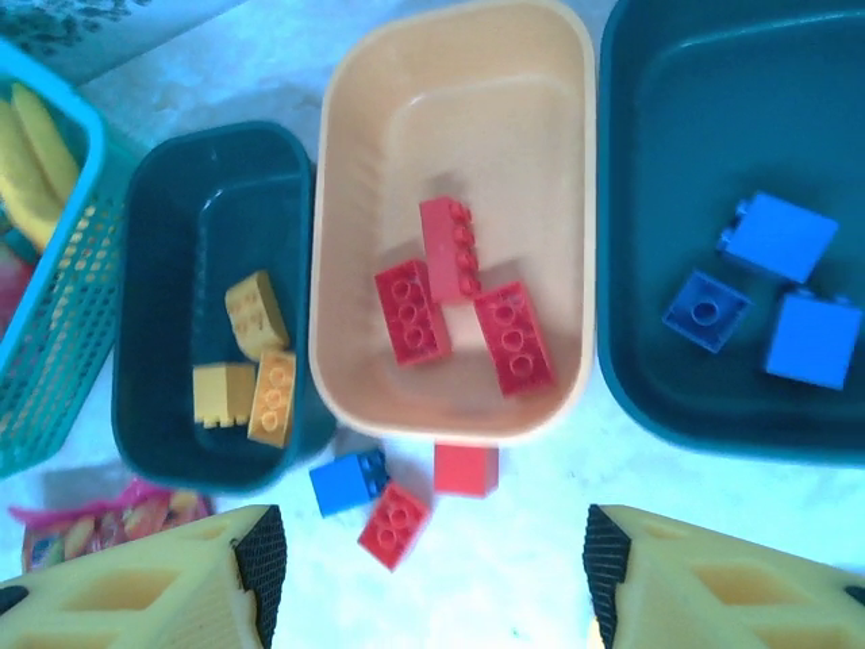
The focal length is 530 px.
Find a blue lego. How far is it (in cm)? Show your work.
Location: (779, 237)
Edge pixels: (764, 271), (790, 203)
Size in the image = √((790 - 764)² + (271 - 203)²) = 73 px
Physical size ≈ 3.5 cm
Distance from the camera = focal length × physical size / size in the image = 530 × 3.5 / 73 = 25.4 cm
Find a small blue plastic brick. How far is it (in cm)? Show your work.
Location: (707, 310)
Edge pixels: (678, 293), (734, 328)
Size in the image = √((734 - 678)² + (328 - 293)²) = 66 px
Physical size ≈ 3.2 cm
Distance from the camera = focal length × physical size / size in the image = 530 × 3.2 / 66 = 25.7 cm
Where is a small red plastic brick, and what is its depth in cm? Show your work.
Location: (412, 317)
Edge pixels: (399, 266), (426, 361)
Size in the image = √((426 - 399)² + (361 - 266)²) = 99 px
Physical size ≈ 6.5 cm
Distance from the camera = focal length × physical size / size in the image = 530 × 6.5 / 99 = 34.8 cm
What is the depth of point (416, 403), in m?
0.347
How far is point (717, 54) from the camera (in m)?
0.300
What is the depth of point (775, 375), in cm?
27.8
